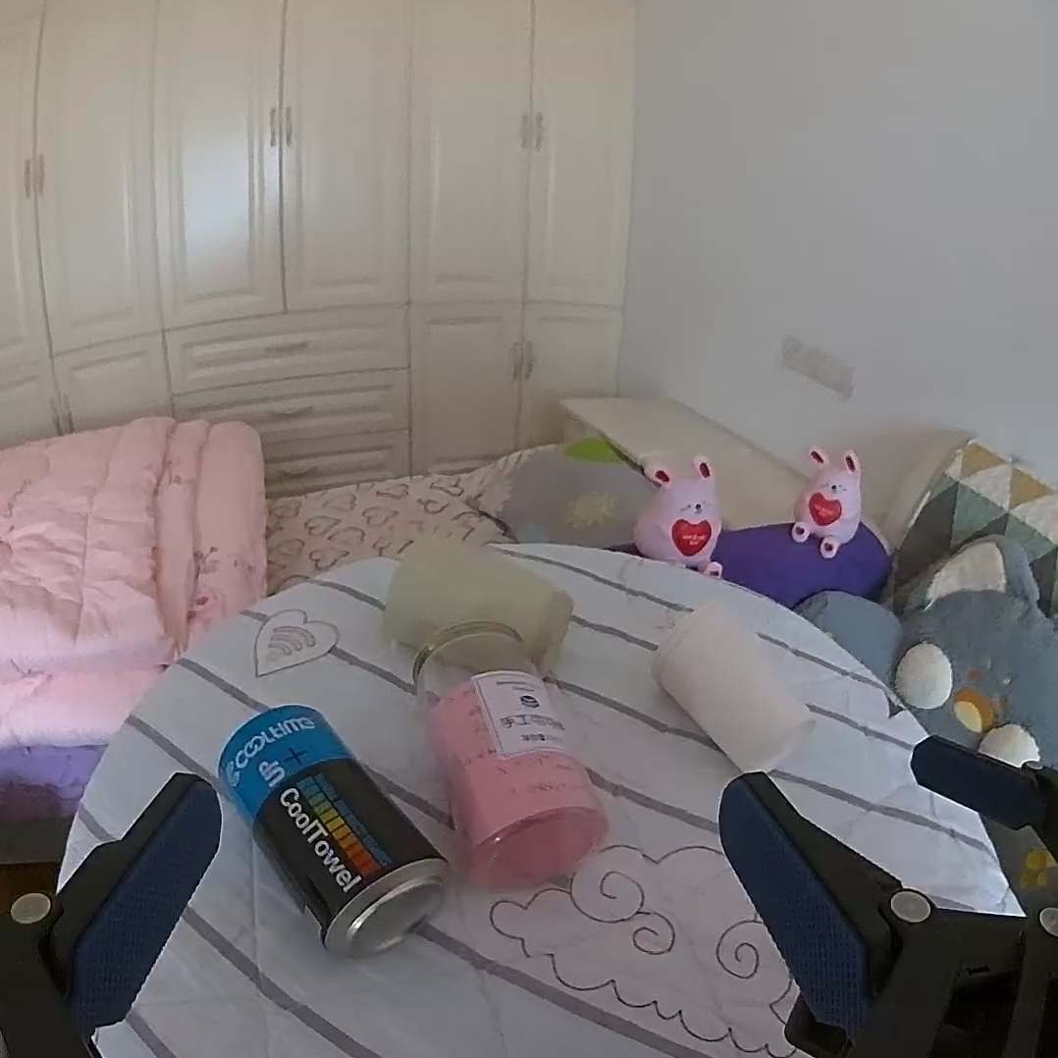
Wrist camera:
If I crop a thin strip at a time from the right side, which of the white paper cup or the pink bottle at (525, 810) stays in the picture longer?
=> the pink bottle
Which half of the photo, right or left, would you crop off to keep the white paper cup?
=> left
